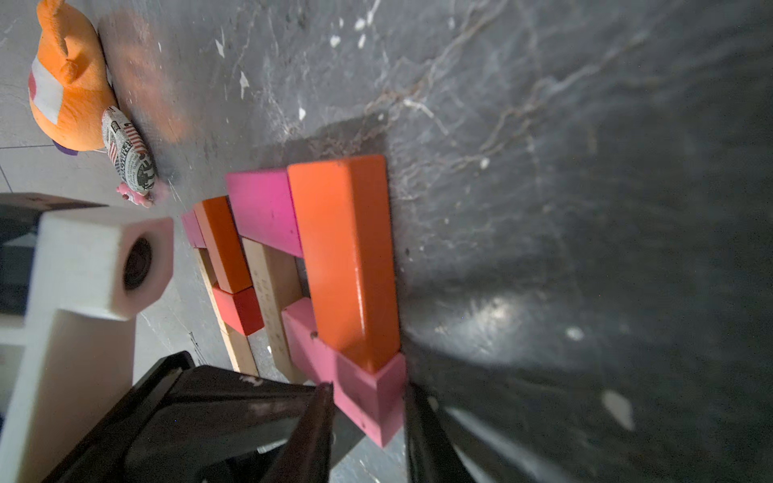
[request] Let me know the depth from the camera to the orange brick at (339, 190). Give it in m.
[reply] 0.071
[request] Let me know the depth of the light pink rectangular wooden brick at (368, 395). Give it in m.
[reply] 0.090
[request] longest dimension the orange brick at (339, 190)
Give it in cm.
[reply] 6.1
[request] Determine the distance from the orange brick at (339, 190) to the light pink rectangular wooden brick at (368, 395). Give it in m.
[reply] 0.063
